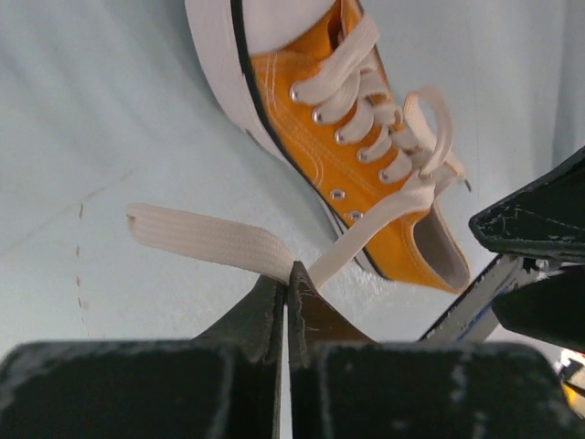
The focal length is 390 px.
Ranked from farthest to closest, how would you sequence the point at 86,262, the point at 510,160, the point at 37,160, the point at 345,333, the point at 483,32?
the point at 510,160 > the point at 483,32 > the point at 86,262 > the point at 37,160 > the point at 345,333

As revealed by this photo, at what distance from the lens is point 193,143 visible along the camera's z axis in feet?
0.649

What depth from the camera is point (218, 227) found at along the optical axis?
0.105m

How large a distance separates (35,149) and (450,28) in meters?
0.282

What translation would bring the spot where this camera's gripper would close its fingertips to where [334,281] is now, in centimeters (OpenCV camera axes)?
(3.4, 2.9, 15.1)

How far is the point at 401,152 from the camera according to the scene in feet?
0.648

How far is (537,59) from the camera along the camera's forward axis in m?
0.384

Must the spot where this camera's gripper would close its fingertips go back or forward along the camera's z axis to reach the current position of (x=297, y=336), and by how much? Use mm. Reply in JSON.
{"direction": "back", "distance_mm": 69}

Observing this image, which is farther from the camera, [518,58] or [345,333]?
[518,58]

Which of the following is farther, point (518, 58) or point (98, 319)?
point (518, 58)

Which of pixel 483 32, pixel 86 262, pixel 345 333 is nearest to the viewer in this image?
pixel 345 333

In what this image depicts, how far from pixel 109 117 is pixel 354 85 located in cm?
10.9

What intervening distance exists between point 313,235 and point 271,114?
0.112 m

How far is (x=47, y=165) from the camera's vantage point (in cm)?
16.2

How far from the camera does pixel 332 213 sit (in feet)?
0.821

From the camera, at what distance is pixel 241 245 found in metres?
0.104

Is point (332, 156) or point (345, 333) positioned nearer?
point (345, 333)

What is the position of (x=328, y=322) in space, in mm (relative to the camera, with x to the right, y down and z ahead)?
(8, 23, 87)

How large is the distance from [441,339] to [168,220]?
421 millimetres

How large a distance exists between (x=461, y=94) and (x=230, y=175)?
0.219m

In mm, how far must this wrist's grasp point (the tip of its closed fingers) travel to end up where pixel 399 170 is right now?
88

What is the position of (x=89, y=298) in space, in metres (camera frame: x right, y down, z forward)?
(-0.099, 0.039, 0.191)

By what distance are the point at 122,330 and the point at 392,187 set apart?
0.162 m

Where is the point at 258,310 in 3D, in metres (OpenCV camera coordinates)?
(-0.008, 0.022, 0.093)

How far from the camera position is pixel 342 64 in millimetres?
165

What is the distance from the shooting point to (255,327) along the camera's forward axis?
0.273 feet

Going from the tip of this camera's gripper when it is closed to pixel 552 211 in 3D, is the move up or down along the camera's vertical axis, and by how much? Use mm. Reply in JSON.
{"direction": "up", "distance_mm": 20}
